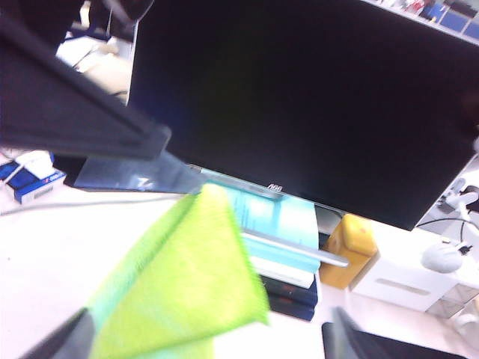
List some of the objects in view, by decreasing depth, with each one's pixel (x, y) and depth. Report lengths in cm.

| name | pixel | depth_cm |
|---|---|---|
| light blue book | [289, 218] | 67.8 |
| white box | [397, 275] | 66.6 |
| yellow box | [352, 238] | 64.4 |
| blue small box | [25, 187] | 62.7 |
| silver metal bar | [325, 256] | 62.2 |
| black computer monitor | [360, 108] | 49.4 |
| black computer monitor | [45, 103] | 10.5 |

